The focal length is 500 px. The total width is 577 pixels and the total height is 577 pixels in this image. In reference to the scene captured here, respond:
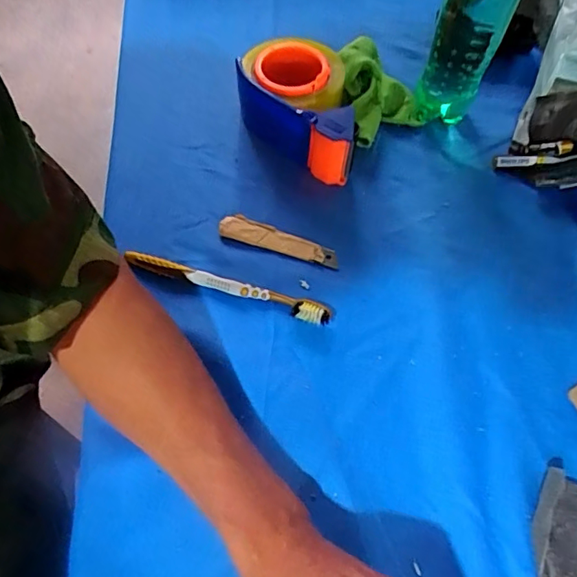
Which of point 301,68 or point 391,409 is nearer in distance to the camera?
point 391,409

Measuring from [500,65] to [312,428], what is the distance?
1.556ft

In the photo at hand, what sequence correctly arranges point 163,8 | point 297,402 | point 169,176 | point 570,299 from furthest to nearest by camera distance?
point 163,8, point 169,176, point 570,299, point 297,402

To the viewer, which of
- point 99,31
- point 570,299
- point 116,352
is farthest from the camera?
point 99,31

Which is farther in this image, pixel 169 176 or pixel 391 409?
pixel 169 176

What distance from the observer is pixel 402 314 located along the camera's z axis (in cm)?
42.2

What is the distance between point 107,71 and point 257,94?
1.25 metres

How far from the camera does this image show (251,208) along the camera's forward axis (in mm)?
473

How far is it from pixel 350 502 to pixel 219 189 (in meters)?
0.30

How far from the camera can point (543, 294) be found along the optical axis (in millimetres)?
439

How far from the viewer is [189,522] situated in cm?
34.0

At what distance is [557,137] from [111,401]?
18.63 inches

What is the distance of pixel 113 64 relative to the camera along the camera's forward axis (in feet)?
4.92

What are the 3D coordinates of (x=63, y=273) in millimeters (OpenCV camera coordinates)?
(-138, -9, 306)

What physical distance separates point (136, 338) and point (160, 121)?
0.29 m

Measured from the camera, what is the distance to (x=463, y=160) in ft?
1.67

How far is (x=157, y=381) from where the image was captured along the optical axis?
1.065ft

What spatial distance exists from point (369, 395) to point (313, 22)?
18.86 inches

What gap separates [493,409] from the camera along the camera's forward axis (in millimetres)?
386

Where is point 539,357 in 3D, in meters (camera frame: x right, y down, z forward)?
(0.202, 0.056, 0.408)

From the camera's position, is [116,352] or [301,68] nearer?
[116,352]

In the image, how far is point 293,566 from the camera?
26.9 cm

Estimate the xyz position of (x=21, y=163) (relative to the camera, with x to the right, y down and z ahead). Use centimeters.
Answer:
(-13.4, -6.2, 25.3)
